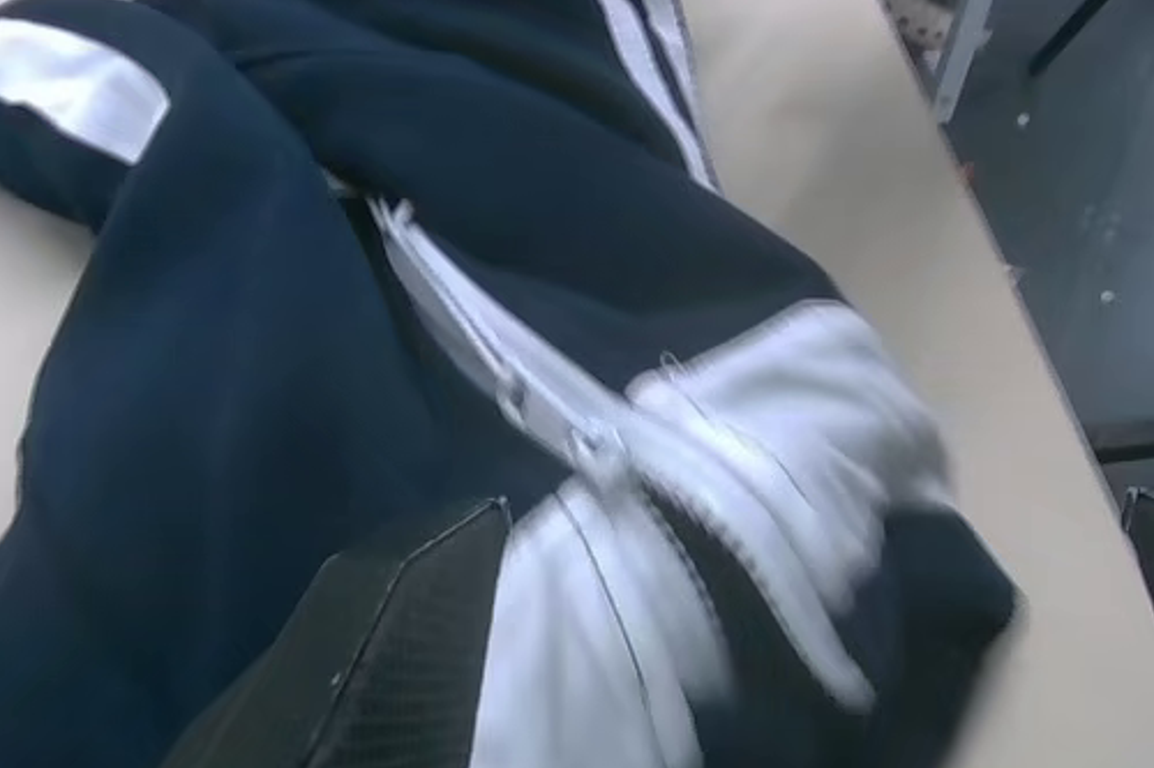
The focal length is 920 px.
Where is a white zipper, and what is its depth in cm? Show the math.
Pixel: (619, 446)
Opposite edges: (593, 485), (652, 416)
Size in pixels = √((652 − 593)² + (485 − 416)²) = 91 px
True size ≈ 1.7 cm
Distance = focal length × true size ÷ size in pixels = 920 × 1.7 ÷ 91 = 17.2 cm
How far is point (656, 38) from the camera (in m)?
0.278
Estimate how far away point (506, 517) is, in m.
0.100
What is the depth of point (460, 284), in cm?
20.2
